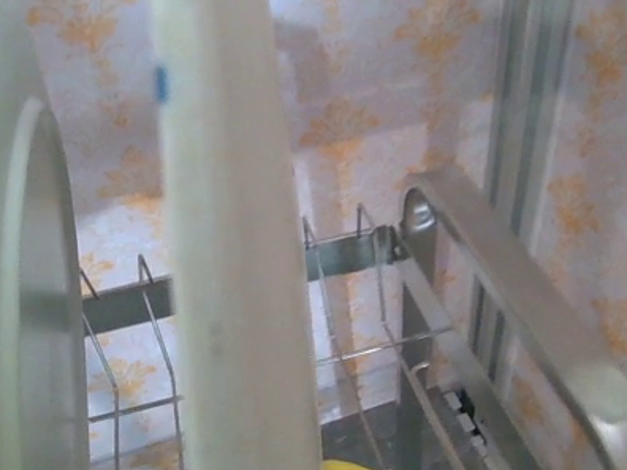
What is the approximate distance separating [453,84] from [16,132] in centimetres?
36.2

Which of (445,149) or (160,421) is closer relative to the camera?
(445,149)

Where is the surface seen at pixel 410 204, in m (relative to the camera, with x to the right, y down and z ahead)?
(0.051, -0.015, 0.324)

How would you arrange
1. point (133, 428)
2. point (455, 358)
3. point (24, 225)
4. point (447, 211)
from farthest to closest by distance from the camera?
point (133, 428) > point (455, 358) > point (447, 211) > point (24, 225)

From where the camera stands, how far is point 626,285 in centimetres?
43.0

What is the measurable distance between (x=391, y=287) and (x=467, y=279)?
0.076 metres

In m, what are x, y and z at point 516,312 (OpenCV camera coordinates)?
(0.074, 0.028, 0.224)

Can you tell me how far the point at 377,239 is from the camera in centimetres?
35.4

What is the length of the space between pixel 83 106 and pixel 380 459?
16.28 inches

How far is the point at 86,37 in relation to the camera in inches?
13.85

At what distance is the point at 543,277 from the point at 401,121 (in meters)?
0.243

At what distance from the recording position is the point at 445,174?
11.36 inches

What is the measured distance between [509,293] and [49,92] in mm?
284

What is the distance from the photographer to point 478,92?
45.9 centimetres

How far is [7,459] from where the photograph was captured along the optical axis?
10.6cm

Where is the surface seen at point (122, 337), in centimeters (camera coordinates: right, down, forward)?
(-15.6, 8.4, 49.9)

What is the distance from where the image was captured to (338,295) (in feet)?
1.795

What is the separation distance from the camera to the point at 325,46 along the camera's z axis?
0.401 m

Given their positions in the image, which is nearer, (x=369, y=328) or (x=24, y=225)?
(x=24, y=225)

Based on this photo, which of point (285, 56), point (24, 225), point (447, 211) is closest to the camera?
point (24, 225)

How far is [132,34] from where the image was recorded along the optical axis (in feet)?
1.176

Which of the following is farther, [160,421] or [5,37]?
[160,421]
